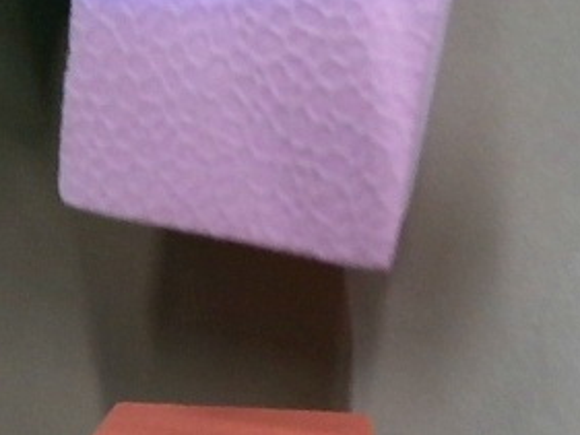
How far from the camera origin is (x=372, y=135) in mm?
128

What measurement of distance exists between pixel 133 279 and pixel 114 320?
0.044 ft

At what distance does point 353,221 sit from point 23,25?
0.12 meters

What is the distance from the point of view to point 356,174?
130mm

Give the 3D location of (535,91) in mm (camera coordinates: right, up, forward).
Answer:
(53, 27, 181)

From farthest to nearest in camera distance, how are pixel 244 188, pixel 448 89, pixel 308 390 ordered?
pixel 308 390 → pixel 448 89 → pixel 244 188

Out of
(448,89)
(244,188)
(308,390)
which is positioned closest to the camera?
(244,188)

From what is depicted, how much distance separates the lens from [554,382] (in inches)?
7.55

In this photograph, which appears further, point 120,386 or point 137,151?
point 120,386

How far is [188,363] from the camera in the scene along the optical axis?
211 mm

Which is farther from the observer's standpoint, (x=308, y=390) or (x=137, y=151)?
(x=308, y=390)

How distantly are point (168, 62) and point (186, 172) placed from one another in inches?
0.69

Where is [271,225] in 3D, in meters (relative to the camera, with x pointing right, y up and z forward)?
(-0.003, -0.002, 0.134)

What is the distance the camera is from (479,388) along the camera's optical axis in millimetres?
196

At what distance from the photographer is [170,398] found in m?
0.21

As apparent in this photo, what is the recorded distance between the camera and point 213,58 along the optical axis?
131 mm

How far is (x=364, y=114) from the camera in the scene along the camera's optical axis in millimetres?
128

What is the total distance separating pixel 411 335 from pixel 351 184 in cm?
7.8

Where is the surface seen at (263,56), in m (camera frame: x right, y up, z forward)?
(-0.004, 0.025, 0.129)

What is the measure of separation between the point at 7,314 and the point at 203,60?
0.12m

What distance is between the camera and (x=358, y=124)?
5.04 inches

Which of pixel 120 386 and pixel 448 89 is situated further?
pixel 120 386
